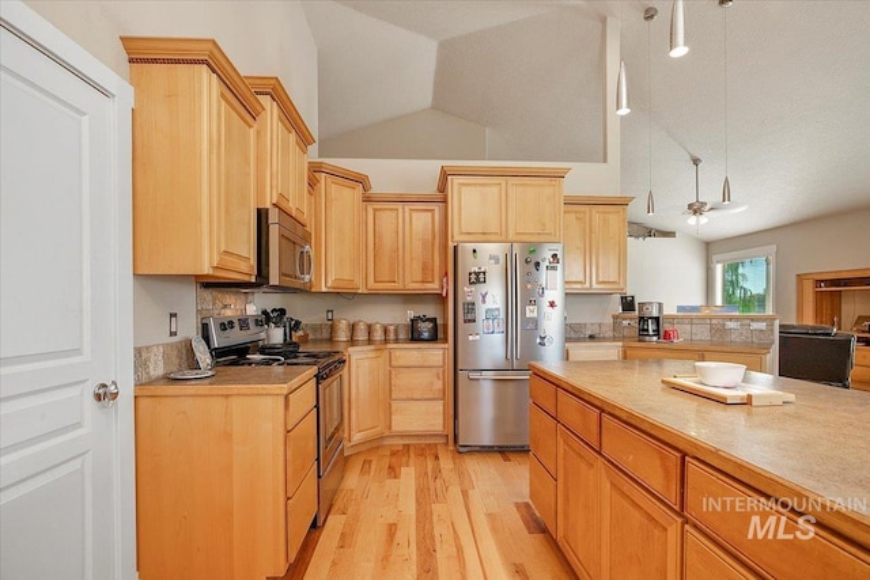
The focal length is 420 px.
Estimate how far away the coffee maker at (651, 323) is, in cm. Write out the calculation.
Opposite edges: (650, 301), (650, 340)
True span: about 38.1 cm
Apparent span = 340 - 301 = 39 px
Distance = focal length * true span / apparent span = 420 * 38.1 / 39 = 410.3 cm
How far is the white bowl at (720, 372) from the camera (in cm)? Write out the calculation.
Opposite edges: (695, 371), (744, 376)
True span: about 17.5 cm
Apparent span = sqrt((744 - 695)^2 + (376 - 371)^2) = 49 px
Distance = focal length * true span / apparent span = 420 * 17.5 / 49 = 150.0 cm
